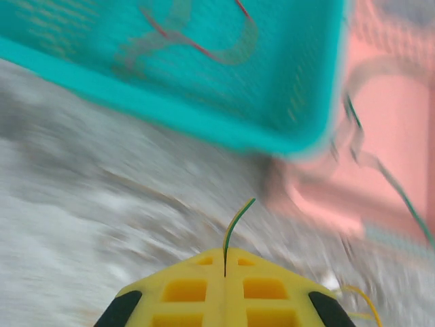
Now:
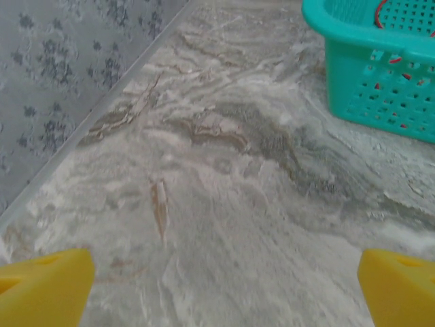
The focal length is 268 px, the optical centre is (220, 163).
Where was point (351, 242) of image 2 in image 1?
[65, 209]
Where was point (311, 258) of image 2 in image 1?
[28, 225]
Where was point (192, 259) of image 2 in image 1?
out of view
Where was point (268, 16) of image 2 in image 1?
out of view
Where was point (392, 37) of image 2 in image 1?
[18, 55]
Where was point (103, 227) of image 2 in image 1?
out of view
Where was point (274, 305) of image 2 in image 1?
out of view
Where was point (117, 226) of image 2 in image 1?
out of view
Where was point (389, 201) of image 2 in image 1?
[104, 172]
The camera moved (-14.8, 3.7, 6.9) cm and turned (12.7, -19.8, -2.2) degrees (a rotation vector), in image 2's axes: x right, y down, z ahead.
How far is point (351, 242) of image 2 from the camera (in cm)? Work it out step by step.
In image 1: (65, 209)
Lens distortion: small
Corrected for the turn = (65, 209) rotated by (-12.7, 19.8, 2.2) degrees = (164, 260)
Shift in x = 164 - 351 = -187 px
Pixels from centre = 164 - 220 = -56 px
Depth = (focal length * move right - pixels from centre * move ahead) / shift = (268 * (-14.8) - (-56) * 6.9) / (-187) = (-3966.4 - (-386.4)) / (-187) = -3580 / (-187) = 19.1 cm
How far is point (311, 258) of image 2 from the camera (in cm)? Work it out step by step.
In image 1: (28, 225)
Lens distortion: small
Corrected for the turn = (28, 225) rotated by (-12.7, 19.8, 2.2) degrees = (133, 271)
Shift in x = 133 - 311 = -178 px
Pixels from centre = 133 - 220 = -87 px
Depth = (focal length * move right - pixels from centre * move ahead) / shift = (268 * (-14.8) - (-87) * 6.9) / (-178) = (-3966.4 - (-600.3)) / (-178) = -3366.1 / (-178) = 18.9 cm
